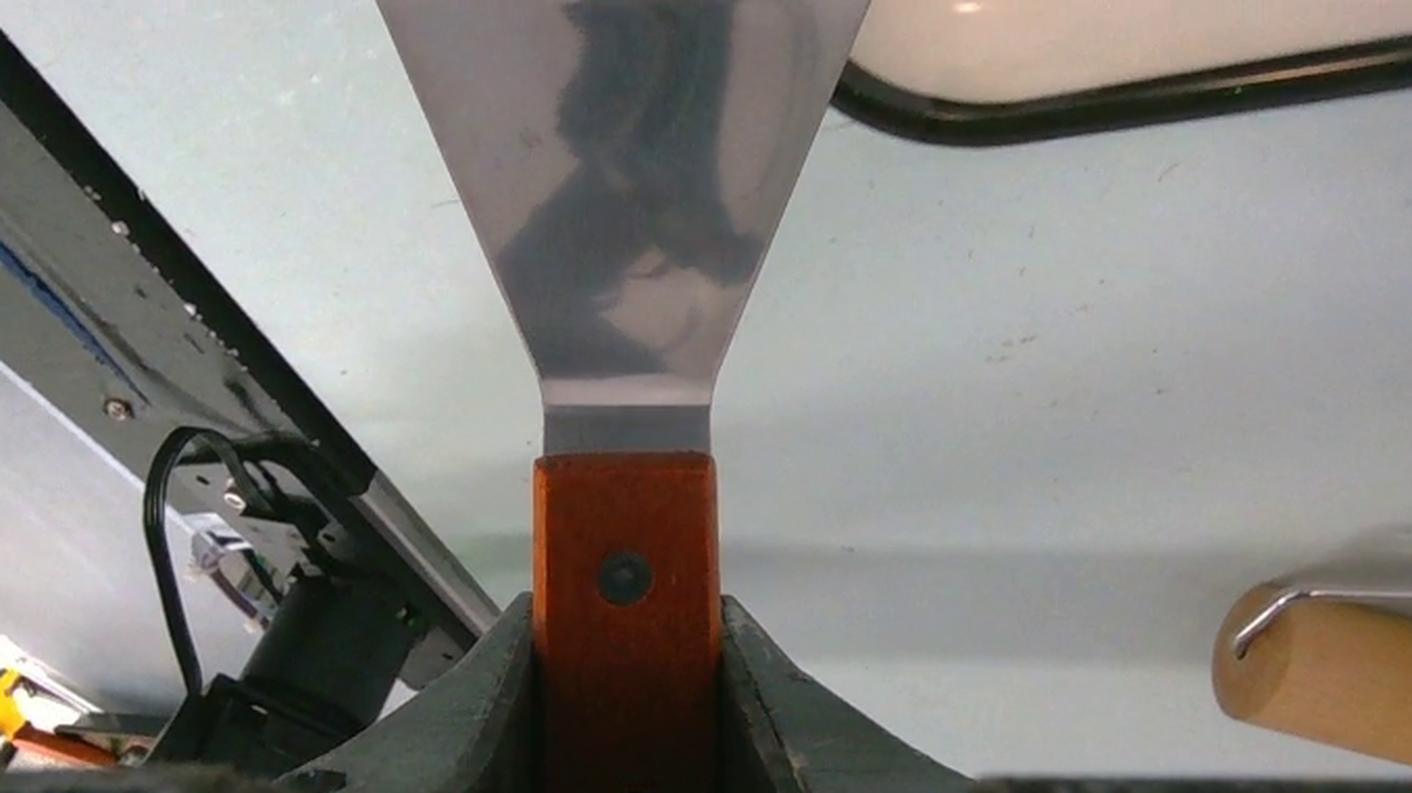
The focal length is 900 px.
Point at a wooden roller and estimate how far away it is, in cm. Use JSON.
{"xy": [1383, 685], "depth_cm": 23.8}
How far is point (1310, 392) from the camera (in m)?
0.208
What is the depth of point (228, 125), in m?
0.234
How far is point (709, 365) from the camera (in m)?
0.117
